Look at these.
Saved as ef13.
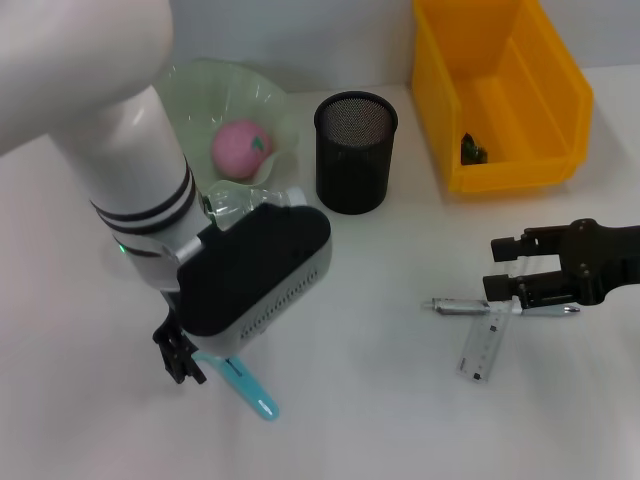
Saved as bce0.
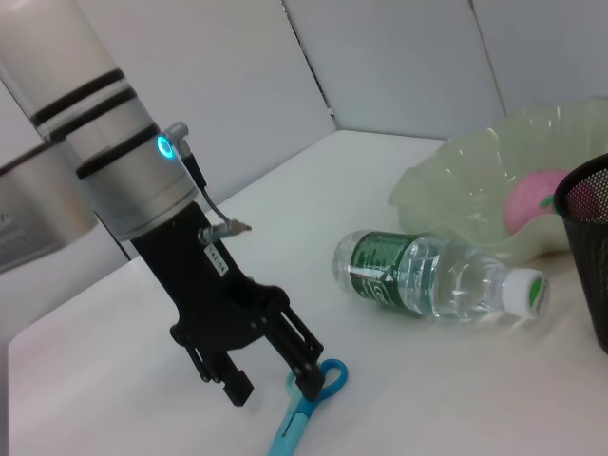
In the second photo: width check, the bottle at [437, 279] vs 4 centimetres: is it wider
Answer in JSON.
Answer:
{"value": true}
